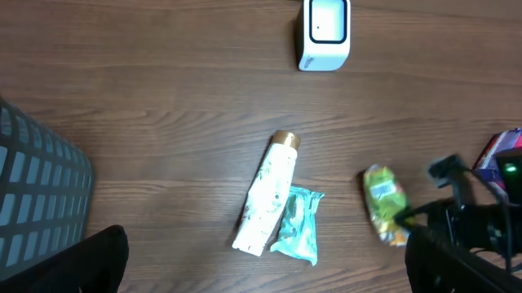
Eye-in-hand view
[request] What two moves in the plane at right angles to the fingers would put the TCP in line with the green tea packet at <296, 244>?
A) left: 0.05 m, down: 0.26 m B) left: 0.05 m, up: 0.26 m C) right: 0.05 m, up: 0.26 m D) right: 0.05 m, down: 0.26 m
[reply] D)
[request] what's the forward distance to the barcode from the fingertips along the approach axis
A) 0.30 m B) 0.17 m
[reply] A)
